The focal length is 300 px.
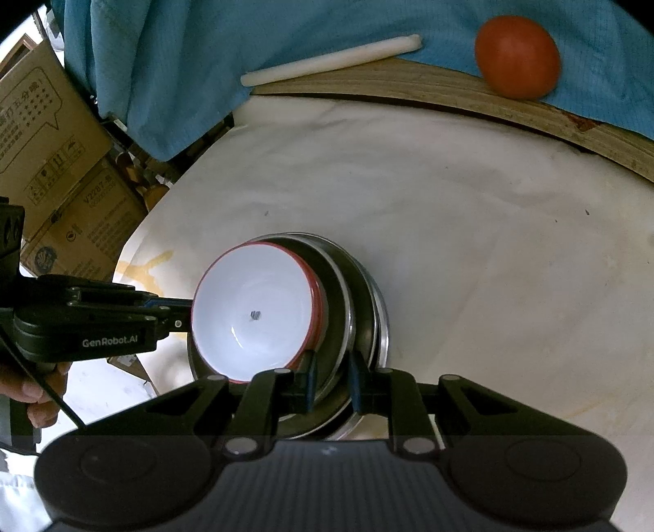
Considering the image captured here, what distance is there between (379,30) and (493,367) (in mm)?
332

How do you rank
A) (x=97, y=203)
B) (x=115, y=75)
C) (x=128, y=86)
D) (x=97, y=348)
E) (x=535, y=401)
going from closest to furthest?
(x=97, y=348)
(x=535, y=401)
(x=115, y=75)
(x=128, y=86)
(x=97, y=203)

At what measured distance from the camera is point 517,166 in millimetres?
209

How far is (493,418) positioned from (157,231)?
1.335 ft

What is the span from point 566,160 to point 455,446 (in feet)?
0.85

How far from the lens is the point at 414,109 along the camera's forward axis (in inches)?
10.55

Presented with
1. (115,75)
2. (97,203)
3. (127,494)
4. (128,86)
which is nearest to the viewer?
(127,494)

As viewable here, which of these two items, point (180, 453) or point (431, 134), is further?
point (431, 134)

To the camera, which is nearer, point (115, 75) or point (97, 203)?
point (115, 75)

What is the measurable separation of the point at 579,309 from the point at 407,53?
28.1 centimetres

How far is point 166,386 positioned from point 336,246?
21.9cm

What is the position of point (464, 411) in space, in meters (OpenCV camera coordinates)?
(0.034, 0.032, 0.066)

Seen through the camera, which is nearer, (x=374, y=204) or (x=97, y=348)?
(x=97, y=348)

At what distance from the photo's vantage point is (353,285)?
166 mm

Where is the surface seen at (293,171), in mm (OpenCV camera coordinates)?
(-41, -124, 313)

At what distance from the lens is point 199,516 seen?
0.110ft

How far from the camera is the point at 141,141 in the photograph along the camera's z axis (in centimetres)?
31.0

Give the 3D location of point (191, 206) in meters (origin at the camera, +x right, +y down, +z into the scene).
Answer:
(-0.181, -0.102, 0.354)

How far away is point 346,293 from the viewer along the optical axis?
154 mm

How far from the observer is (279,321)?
160mm

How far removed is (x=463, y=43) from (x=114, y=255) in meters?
0.52

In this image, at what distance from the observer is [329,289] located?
16.0 centimetres

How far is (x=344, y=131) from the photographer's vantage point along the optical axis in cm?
30.8
